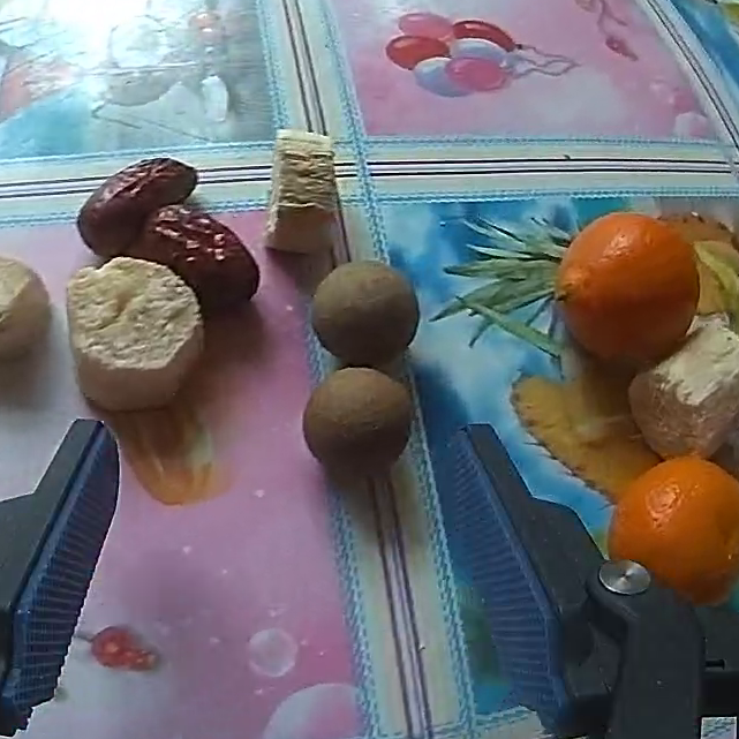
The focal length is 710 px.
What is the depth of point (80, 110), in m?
0.192
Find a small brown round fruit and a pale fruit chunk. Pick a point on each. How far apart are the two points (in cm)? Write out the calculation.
Small brown round fruit: at (368, 310), depth: about 14.4 cm
Pale fruit chunk: at (137, 331), depth: about 14.0 cm
Offset in the image plane: about 4.7 cm
Depth offset = 14.4 - 14.0 = 0.4 cm
Distance = sqrt(offset in the image plane^2 + depth offset^2) = sqrt(4.7^2 + 0.4^2) = 4.7 cm
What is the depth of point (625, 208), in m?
0.187
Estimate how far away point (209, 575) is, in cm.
12.9
